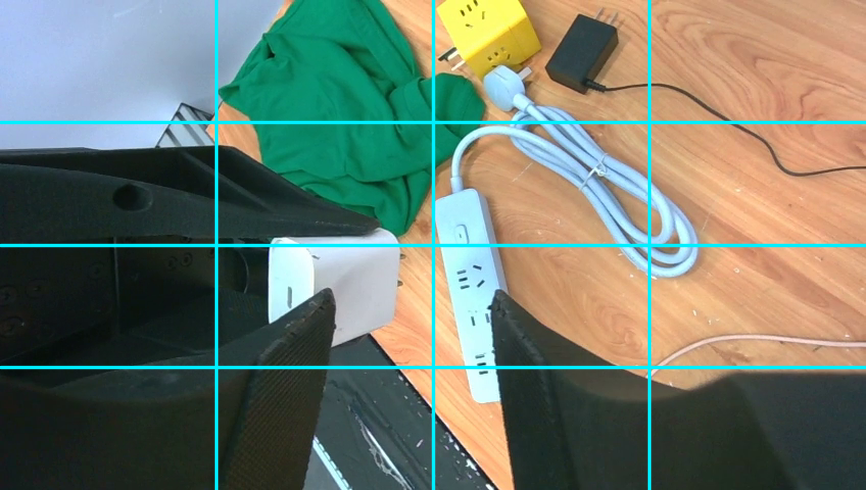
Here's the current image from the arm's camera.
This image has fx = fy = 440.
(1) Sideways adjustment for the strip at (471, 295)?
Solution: 0.040 m right.
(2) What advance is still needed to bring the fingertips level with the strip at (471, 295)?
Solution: 0.119 m.
